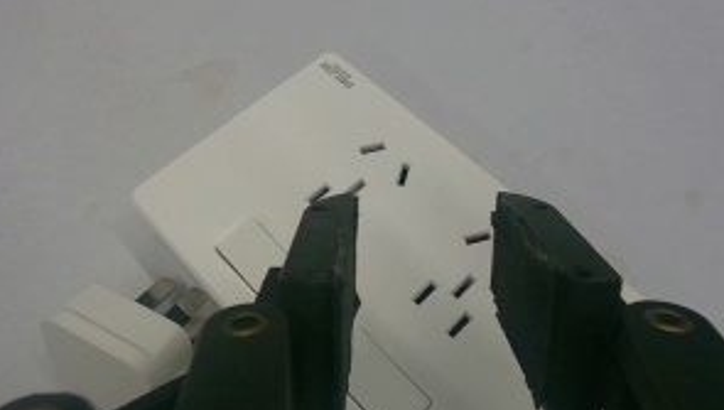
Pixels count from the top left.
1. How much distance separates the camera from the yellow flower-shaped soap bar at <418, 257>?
I'd need a view that shows the yellow flower-shaped soap bar, and this one doesn't.
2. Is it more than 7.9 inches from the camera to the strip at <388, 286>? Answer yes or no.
no
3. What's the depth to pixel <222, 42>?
That's 8.9 inches.
